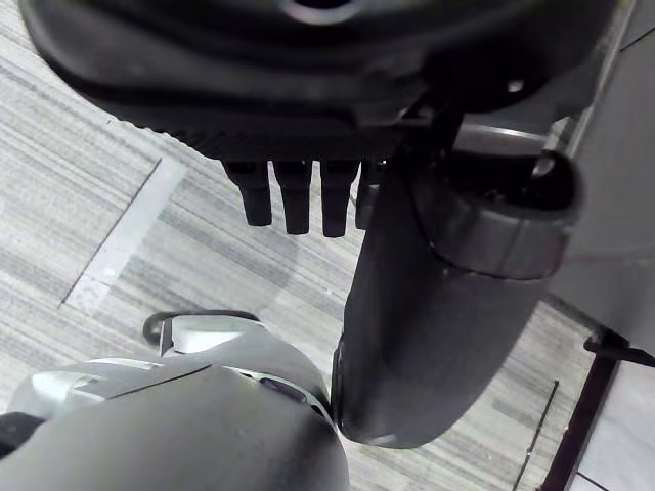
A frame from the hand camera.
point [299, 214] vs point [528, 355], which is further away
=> Point [528, 355].
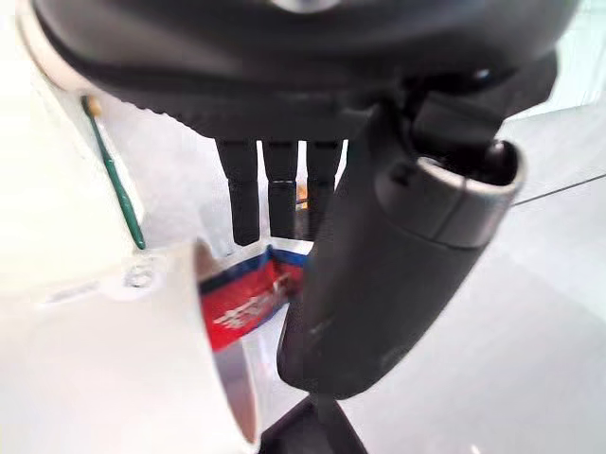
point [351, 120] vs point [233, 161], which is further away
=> Point [233, 161].
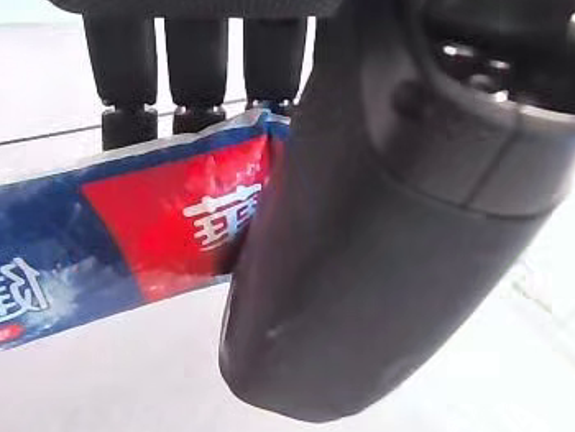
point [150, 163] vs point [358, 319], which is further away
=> Point [150, 163].
